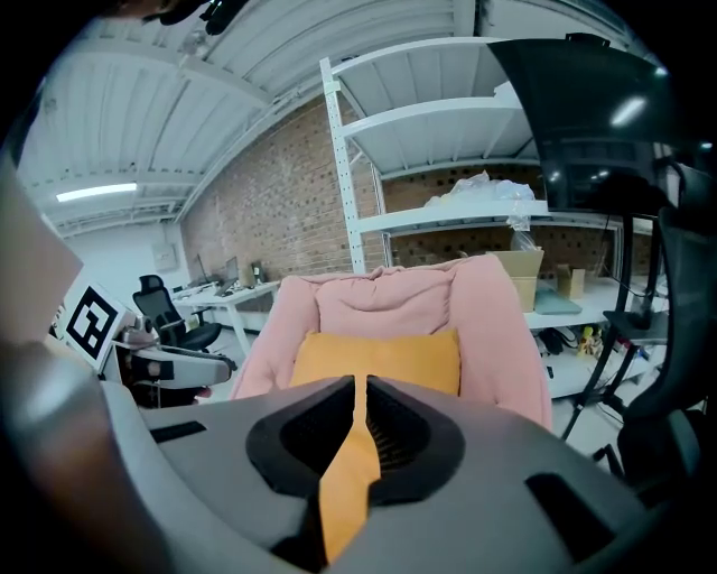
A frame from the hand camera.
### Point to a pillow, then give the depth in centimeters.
(382,353), 31.8 centimeters

